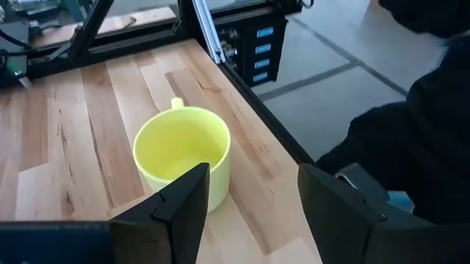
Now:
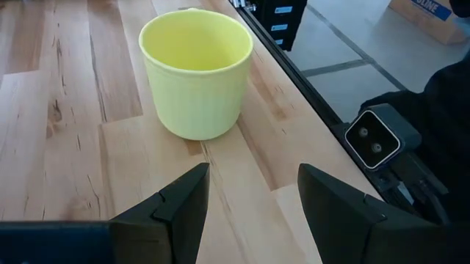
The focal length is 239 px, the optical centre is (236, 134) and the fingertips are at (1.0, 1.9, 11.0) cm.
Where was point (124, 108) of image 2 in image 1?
[127, 190]
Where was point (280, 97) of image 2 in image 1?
[265, 156]
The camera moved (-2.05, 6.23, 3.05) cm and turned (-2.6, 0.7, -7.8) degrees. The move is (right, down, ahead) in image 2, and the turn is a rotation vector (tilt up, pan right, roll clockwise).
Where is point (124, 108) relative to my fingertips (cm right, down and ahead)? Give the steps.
Match in image 1: (127, 190)
Lens distortion: small
Corrected for the turn = (127, 190) rotated by (2.6, -0.7, 7.8) degrees = (119, 164)
Parallax in y = 164 - 108 = 56 px
Pixels from centre = 164 - 134 = 30 px
Depth = (focal length * move down - pixels from centre * move ahead) / parallax = (239 * 6.23 - 30 * 3.05) / 56 = (1488.97 - 91.5) / 56 = 1397.47 / 56 = 25.0 cm
Right of the camera = (x - centre x) * depth / focal length = (124 - 236) * 25.0 / 239 = -11.7 cm
Down from the camera = (y - centre y) * depth / focal length = (108 - 134) * 25.0 / 239 = -2.7 cm
Offset = (right, down, depth) - fingertips = (-11.7, -2.7, 25.0) - (1.0, 1.9, 11.0) = (-12.7, -4.6, 14.0) cm
Between the fingers? no
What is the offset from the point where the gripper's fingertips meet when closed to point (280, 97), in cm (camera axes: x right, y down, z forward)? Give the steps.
Match in image 1: (265, 156)
Lens distortion: small
Corrected for the turn = (265, 156) rotated by (2.6, -0.7, 7.8) degrees = (259, 149)
Parallax in y = 149 - 97 = 52 px
Pixels from centre = 149 - 134 = 15 px
Depth = (focal length * move down - pixels from centre * move ahead) / parallax = (239 * 6.23 - 15 * 3.05) / 52 = (1488.97 - 45.75) / 52 = 1443.22 / 52 = 27.8 cm
Right of the camera = (x - centre x) * depth / focal length = (280 - 236) * 27.8 / 239 = 5.1 cm
Down from the camera = (y - centre y) * depth / focal length = (97 - 134) * 27.8 / 239 = -4.3 cm
Offset = (right, down, depth) - fingertips = (5.1, -4.3, 27.8) - (1.0, 1.9, 11.0) = (4.1, -6.2, 16.8) cm
Between the fingers? no
